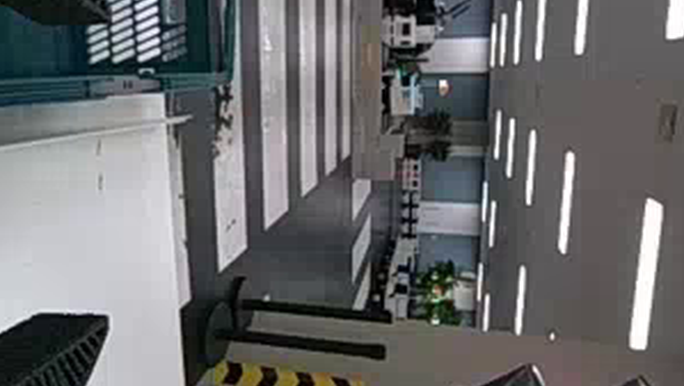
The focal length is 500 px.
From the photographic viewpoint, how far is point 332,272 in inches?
229.72

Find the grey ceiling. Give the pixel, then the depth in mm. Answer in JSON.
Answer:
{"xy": [602, 113], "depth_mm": 5060}

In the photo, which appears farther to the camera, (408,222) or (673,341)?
(408,222)

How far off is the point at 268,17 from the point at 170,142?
58.57 inches

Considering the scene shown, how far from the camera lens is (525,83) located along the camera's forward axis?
9184 mm

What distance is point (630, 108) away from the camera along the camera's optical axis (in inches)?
172.18

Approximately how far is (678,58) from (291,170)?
282.4cm

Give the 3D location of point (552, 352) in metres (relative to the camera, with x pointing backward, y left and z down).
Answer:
(-2.871, -1.145, 0.876)

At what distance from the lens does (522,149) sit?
9249 millimetres

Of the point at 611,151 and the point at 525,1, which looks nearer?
the point at 611,151

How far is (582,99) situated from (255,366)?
4.878m

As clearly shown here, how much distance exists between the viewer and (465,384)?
2523 millimetres

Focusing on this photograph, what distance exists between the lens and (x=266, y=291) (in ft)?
11.320

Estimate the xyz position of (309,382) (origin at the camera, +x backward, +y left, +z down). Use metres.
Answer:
(-2.488, 0.165, 0.936)

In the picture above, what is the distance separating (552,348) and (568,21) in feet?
16.240

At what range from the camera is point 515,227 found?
952.4cm

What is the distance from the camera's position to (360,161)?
6.821 metres

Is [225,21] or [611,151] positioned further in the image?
[611,151]
